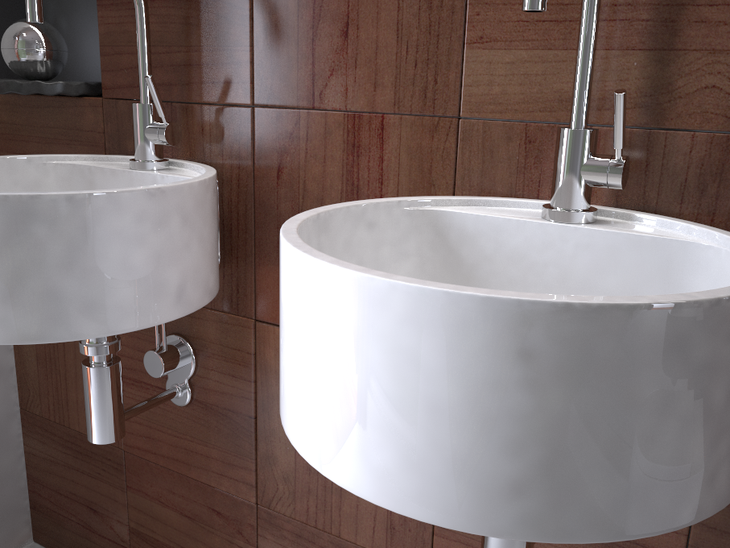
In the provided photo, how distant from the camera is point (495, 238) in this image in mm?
773

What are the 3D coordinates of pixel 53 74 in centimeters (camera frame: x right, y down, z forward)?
(-53, -34, 121)

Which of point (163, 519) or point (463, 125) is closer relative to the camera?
point (463, 125)

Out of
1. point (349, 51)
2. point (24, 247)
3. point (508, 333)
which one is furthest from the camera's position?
point (349, 51)

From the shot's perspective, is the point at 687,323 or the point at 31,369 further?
the point at 31,369

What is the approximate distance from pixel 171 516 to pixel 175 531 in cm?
3

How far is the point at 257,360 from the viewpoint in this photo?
110 centimetres

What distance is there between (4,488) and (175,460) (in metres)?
0.49

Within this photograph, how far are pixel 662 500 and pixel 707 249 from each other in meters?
0.28

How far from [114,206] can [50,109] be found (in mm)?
563

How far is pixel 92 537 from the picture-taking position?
4.72 ft

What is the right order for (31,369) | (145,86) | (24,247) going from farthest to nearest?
1. (31,369)
2. (145,86)
3. (24,247)

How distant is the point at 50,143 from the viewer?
4.12 ft

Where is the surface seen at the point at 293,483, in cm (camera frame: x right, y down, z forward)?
(-11, 33, 112)

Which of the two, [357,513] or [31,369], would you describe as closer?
[357,513]

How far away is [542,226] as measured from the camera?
744 millimetres

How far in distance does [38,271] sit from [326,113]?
41 cm

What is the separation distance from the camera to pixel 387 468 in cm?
49

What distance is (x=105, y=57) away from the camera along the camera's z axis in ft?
3.74

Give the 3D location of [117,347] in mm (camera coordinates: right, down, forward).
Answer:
(-359, 107, 1039)

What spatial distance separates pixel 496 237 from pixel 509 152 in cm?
12

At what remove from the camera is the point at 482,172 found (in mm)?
850

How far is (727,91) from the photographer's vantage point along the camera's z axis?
2.30 feet
